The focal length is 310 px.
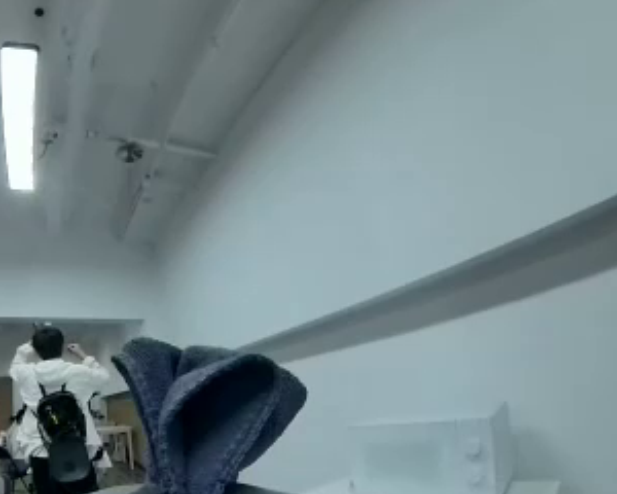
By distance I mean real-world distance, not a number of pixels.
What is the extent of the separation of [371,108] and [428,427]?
4.308 ft

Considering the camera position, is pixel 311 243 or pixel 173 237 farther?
pixel 173 237

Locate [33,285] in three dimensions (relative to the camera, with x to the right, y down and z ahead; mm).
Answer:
(-2772, 252, 2368)

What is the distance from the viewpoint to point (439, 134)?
1264 millimetres

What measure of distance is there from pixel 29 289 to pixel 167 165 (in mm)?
1946

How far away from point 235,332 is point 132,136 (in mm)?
1684

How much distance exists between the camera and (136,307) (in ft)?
10.12

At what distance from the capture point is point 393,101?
1424mm

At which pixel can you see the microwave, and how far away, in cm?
(437,462), 78.4 cm

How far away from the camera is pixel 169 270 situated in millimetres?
3083

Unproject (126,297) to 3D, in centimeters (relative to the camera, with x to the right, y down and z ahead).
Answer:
(-201.2, 50.6, 305.4)

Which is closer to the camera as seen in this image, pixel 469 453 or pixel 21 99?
pixel 469 453

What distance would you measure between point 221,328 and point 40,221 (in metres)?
2.59

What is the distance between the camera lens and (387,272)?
1.34 metres

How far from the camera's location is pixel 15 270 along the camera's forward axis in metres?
2.28

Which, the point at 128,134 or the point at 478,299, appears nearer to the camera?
the point at 478,299

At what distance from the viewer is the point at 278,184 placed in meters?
1.95

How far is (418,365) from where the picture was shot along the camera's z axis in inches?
52.13
